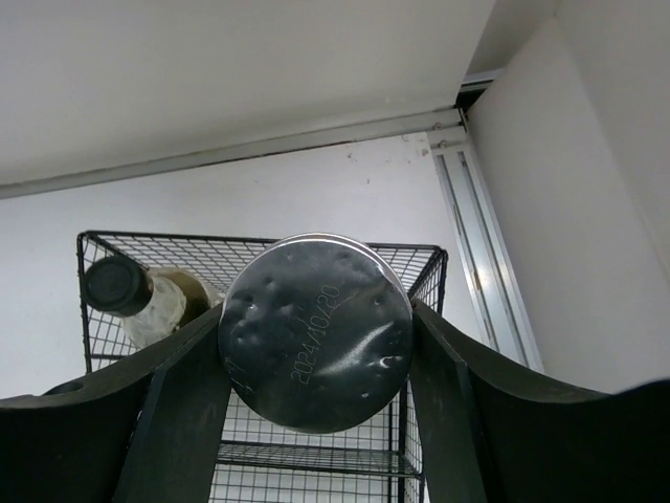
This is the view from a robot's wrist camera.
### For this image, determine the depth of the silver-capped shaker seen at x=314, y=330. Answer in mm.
In camera coordinates, the silver-capped shaker seen at x=314, y=330 has a depth of 117 millimetres.

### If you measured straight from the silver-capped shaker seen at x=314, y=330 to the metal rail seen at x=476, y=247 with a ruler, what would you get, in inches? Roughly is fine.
The actual distance between the silver-capped shaker seen at x=314, y=330 and the metal rail seen at x=476, y=247 is close to 18 inches.

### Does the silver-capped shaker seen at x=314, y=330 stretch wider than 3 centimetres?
yes

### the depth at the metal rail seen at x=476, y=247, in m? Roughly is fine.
The camera is separated from the metal rail seen at x=476, y=247 by 0.54 metres.

